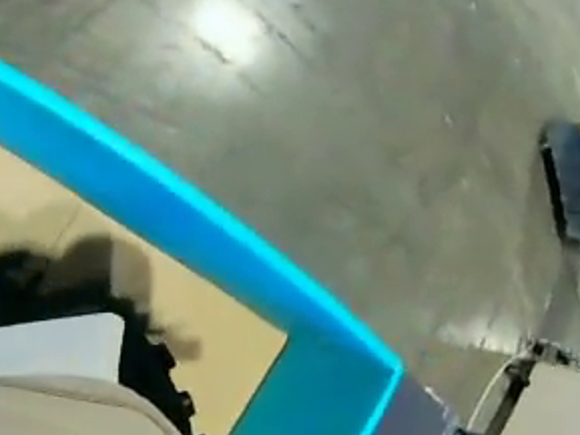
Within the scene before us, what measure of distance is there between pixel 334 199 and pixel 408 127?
521mm

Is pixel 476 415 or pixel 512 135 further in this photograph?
pixel 512 135

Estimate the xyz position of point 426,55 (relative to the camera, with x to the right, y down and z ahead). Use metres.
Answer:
(0.640, -0.781, 1.803)

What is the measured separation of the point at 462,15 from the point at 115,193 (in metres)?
2.435

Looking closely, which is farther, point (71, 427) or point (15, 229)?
point (15, 229)

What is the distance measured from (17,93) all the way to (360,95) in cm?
148.6

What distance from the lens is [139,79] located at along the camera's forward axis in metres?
1.107

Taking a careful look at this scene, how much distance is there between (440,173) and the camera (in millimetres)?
1753

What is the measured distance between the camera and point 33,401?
0.068 metres

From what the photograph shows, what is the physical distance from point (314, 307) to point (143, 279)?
140 mm

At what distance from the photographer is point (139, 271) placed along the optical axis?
30.5 cm

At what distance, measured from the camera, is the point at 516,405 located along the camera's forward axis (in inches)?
75.03

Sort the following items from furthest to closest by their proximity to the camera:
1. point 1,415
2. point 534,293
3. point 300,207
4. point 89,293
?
point 534,293 > point 300,207 > point 89,293 > point 1,415

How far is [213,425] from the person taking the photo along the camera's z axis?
12.80 inches

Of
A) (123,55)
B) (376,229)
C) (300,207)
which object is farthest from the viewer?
(376,229)

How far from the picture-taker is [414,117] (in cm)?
169.1

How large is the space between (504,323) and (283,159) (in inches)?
60.09

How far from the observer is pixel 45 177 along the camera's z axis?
0.896 ft

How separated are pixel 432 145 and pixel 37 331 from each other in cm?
180.6

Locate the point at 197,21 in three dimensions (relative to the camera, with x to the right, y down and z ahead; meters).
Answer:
(-0.254, -0.638, 1.219)

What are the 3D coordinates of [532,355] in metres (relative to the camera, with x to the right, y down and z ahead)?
(1.482, 0.699, 2.136)

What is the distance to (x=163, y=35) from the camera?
3.793 feet

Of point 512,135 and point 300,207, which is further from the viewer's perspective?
point 512,135
